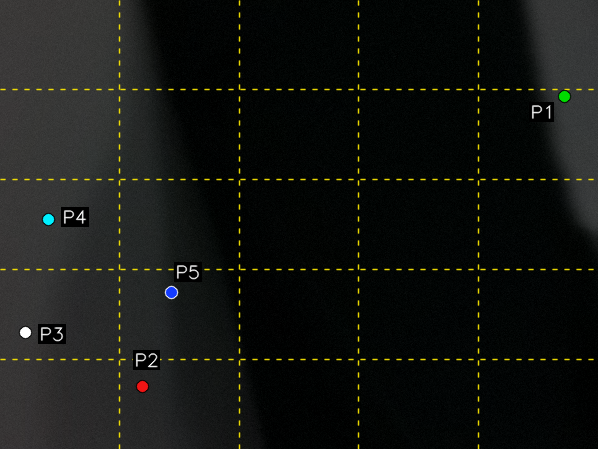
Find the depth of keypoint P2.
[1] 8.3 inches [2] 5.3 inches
[1] 8.3 inches
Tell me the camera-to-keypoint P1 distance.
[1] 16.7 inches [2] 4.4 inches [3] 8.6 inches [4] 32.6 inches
[4] 32.6 inches
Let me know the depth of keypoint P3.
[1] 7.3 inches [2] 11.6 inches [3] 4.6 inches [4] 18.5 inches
[1] 7.3 inches
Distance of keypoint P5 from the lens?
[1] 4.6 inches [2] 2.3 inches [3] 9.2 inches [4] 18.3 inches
[3] 9.2 inches
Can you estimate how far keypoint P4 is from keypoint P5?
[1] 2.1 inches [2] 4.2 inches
[1] 2.1 inches
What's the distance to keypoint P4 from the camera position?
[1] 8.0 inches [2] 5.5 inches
[1] 8.0 inches
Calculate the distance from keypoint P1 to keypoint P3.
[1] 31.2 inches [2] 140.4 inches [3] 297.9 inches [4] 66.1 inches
[1] 31.2 inches
